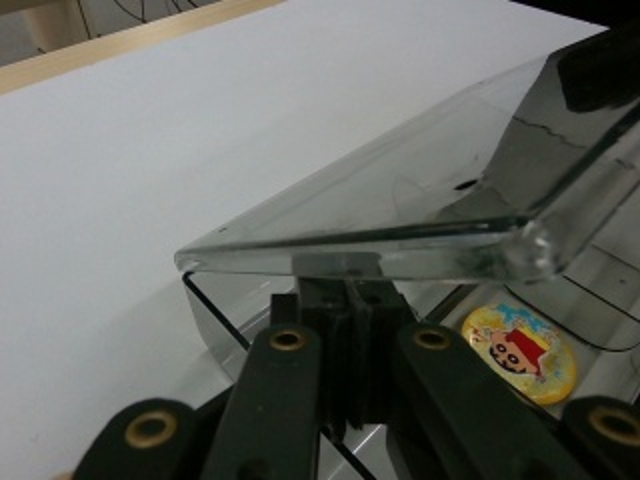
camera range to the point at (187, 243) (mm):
217
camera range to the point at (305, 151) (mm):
279
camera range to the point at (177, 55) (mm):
368
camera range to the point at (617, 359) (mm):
185
